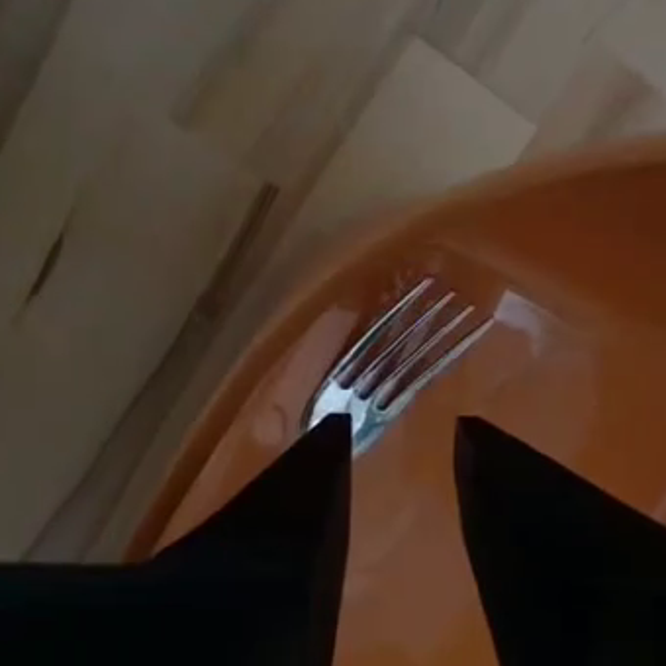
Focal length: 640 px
Q: How far would my fingertips travel in a straight line to get to the fork? Tell me briefly.
A: The gap is 7.3 cm.
